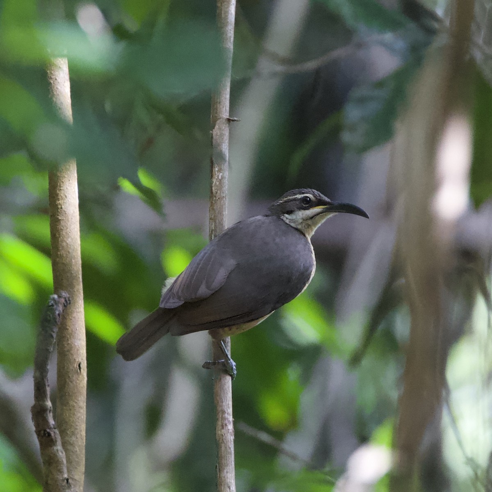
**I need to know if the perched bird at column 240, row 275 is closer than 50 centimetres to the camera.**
no

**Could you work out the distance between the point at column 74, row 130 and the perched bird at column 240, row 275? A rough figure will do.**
roughly 42 centimetres

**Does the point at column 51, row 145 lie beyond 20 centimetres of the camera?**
yes

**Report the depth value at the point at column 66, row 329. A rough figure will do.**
roughly 63 centimetres

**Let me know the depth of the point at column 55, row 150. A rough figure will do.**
roughly 37 centimetres

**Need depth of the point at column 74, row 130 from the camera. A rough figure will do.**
roughly 37 centimetres

